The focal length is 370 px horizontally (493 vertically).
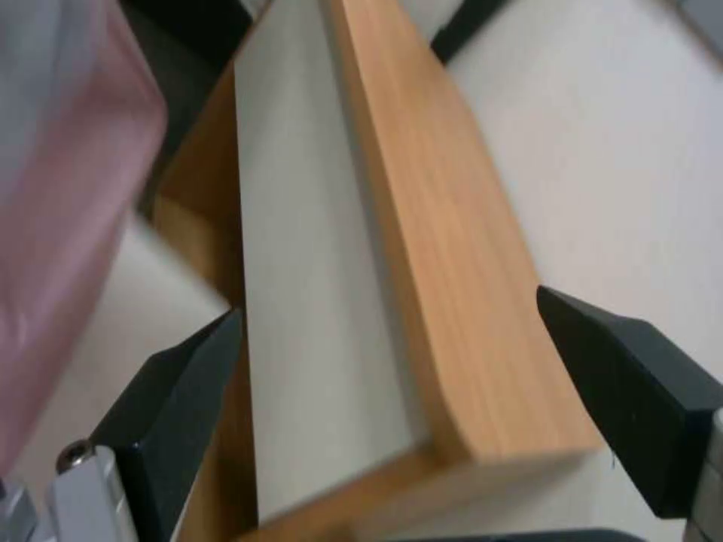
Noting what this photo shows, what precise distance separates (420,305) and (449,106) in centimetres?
30.7

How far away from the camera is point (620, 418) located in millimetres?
86

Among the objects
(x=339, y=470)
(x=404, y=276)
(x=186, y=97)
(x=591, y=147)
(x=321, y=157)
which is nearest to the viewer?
(x=404, y=276)

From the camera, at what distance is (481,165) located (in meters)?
0.43

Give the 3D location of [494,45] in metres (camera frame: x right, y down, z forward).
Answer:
(0.208, -0.268, 0.569)

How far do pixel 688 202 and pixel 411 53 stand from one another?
315 mm

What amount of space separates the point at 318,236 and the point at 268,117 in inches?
5.09

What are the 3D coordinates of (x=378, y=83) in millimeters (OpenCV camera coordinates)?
(11, -93, 240)

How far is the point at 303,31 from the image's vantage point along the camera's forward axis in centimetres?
31.3

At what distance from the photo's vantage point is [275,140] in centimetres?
31.6

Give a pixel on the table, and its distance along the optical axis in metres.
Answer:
[444, 263], 0.207 metres

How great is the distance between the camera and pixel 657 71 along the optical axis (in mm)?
420

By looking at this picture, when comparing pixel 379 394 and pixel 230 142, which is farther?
pixel 230 142

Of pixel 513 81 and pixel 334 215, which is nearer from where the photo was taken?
pixel 334 215

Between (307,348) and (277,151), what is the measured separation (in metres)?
0.14

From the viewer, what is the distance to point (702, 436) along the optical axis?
0.07m

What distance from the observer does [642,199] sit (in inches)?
16.10

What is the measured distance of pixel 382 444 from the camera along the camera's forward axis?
0.622ft
